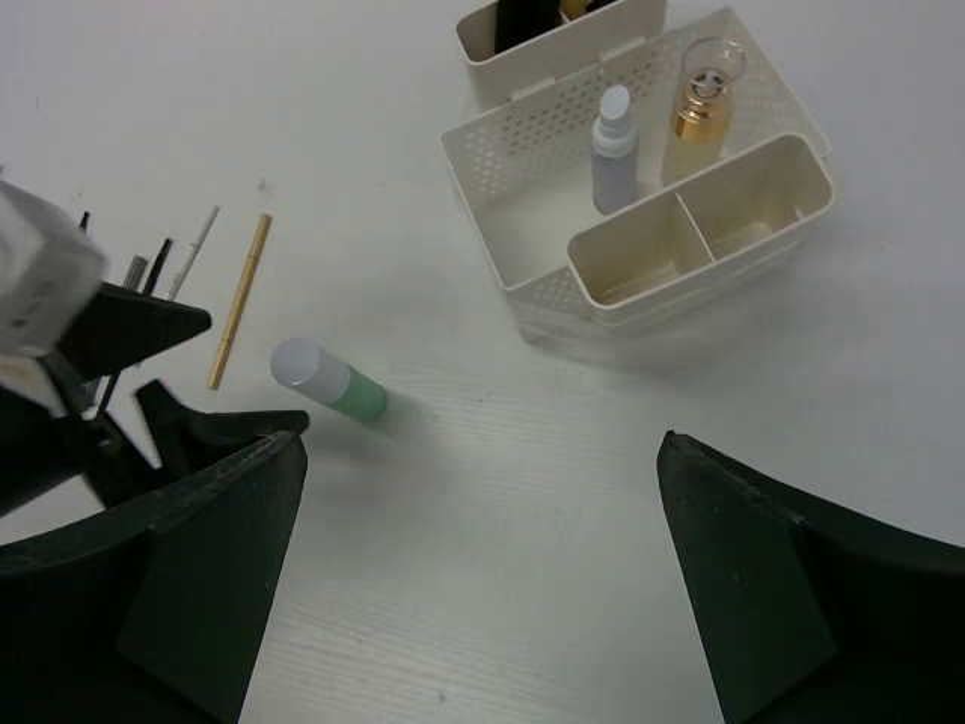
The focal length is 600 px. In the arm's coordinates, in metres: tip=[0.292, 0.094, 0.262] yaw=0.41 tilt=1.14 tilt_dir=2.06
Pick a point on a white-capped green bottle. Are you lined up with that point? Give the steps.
White-capped green bottle: at (329, 379)
Where the gripper would land if it went straight down: (554, 498)
Offset right in the picture: about -0.120 m
Offset up in the picture: about 0.064 m
Picture right, in the arm's axes = (cos(yaw), sin(yaw)) = (cos(0.41), sin(0.41)) = (0.917, 0.399)
Picture up, in the arm's axes = (-sin(yaw), cos(yaw)) = (-0.399, 0.917)
Move = offset right * picture right + offset up * picture up = -0.120 * (0.917, 0.399) + 0.064 * (-0.399, 0.917) = (-0.136, 0.011) m
New position = tip + move = (0.292, 0.094) + (-0.136, 0.011) = (0.156, 0.105) m
Length of the move = sqrt((-0.136)^2 + 0.011^2) = 0.136 m
Lined up (within 0.02 m)? 0.136 >= 0.02, so no
